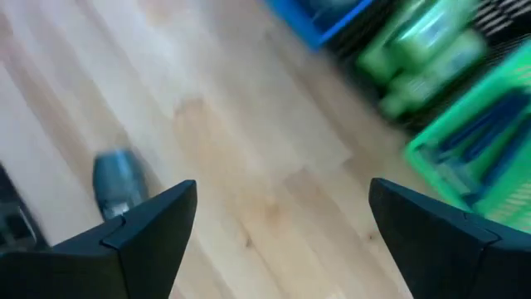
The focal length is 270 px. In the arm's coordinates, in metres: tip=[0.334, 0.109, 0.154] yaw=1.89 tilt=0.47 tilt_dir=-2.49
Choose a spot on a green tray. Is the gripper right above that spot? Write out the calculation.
Green tray: pixel (504, 206)
Where the gripper would land: (302, 182)
Gap right in the image ≈ 0.178 m
Gap up in the image ≈ -0.020 m
Image right, in the arm's axes = (cos(yaw), sin(yaw)) = (cos(1.89), sin(1.89)) = (-0.314, 0.949)
Image up, in the arm's axes = (-sin(yaw), cos(yaw)) = (-0.949, -0.314)
Move = gap right · image right + gap up · image up = 0.178 · (-0.314, 0.949) + (-0.020) · (-0.949, -0.314) = (-0.037, 0.175) m
Target = tip + move = (0.334, 0.109) + (-0.037, 0.175) = (0.297, 0.284) m
Length of the move = √((-0.037)² + 0.175²) = 0.179 m
Lined up (within 0.02 m)? 0.179 ≥ 0.02, so no
